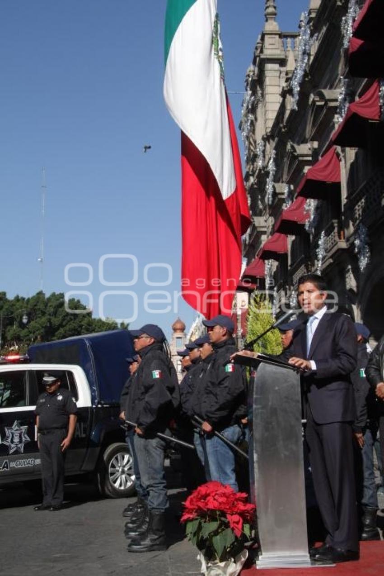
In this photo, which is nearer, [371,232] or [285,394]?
[285,394]

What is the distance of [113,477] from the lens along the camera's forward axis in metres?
11.5

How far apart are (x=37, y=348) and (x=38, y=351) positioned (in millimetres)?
189

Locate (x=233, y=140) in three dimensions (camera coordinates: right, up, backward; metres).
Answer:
(0.48, 1.71, -8.64)

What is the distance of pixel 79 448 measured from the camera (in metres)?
11.2

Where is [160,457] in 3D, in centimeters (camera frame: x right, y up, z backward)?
(-31, -167, -736)

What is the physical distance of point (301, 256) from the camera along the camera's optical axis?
89.6 ft

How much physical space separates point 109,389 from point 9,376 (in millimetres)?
2007

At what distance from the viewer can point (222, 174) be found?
27.1 feet

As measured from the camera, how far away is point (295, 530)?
5168mm

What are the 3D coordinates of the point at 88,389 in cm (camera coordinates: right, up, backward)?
(-163, -161, -1181)

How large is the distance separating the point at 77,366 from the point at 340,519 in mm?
7192

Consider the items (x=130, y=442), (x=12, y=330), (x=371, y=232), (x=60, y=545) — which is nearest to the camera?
(x=60, y=545)

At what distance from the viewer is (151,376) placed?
24.3 ft

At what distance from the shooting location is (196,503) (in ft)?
18.1

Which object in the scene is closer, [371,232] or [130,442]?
[130,442]

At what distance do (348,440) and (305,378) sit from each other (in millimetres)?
557

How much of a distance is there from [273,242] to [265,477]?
981 inches

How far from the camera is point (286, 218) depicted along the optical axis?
25359mm

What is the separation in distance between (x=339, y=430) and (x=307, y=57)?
2195 cm

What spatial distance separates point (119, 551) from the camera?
7.06 metres

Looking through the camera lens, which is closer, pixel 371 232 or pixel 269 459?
pixel 269 459

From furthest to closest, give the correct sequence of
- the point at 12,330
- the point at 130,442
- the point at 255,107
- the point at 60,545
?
the point at 12,330 > the point at 255,107 > the point at 130,442 > the point at 60,545
